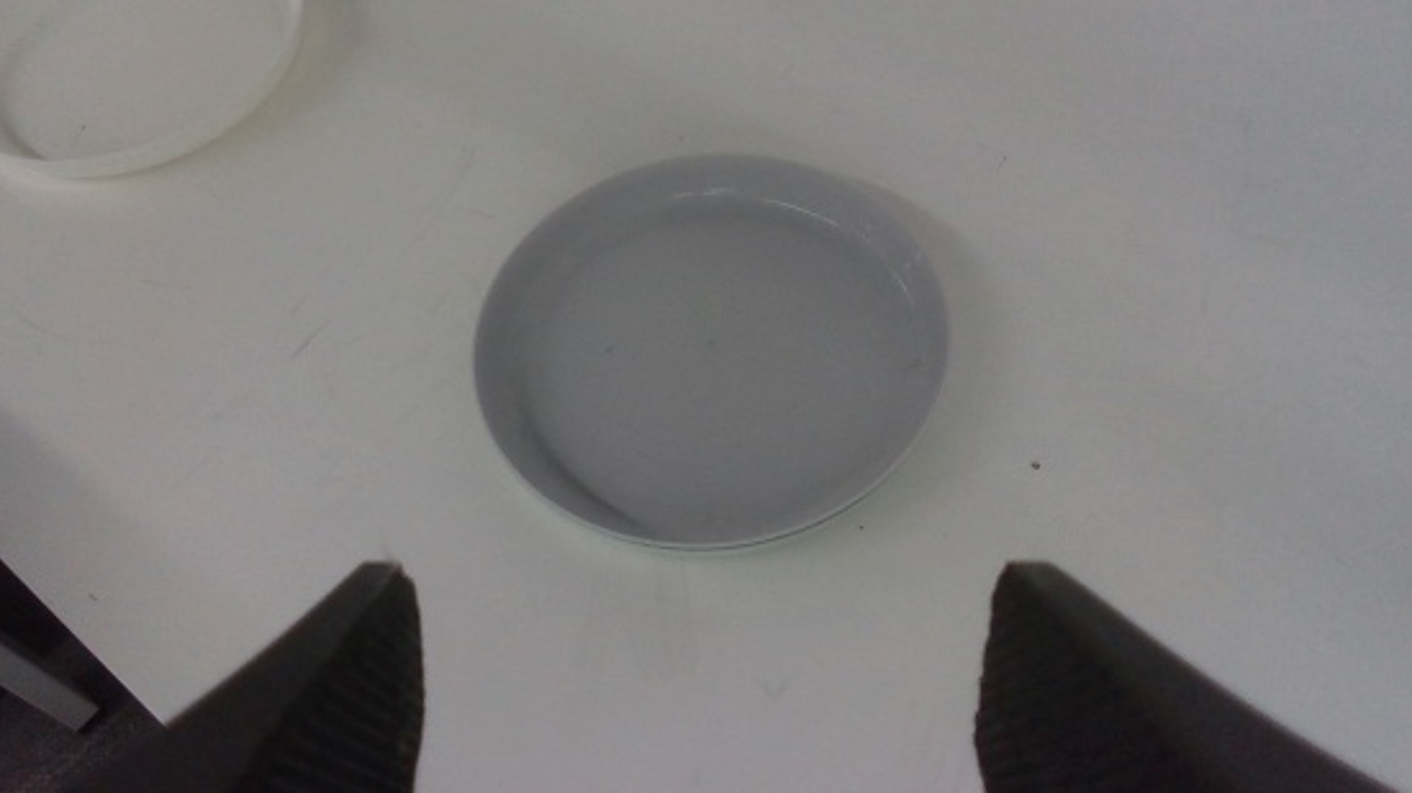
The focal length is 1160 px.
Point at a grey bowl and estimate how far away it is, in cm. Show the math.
Pixel: (712, 332)
Edges: (476, 352), (946, 352)
Size in the image = 946 - 476 = 470 px
Physical size ~ 17.8 cm
Distance = focal length * physical size / size in the image = 1160 * 17.8 / 470 = 43.9 cm
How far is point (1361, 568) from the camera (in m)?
0.375
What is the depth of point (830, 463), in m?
0.415
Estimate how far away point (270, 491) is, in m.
0.446
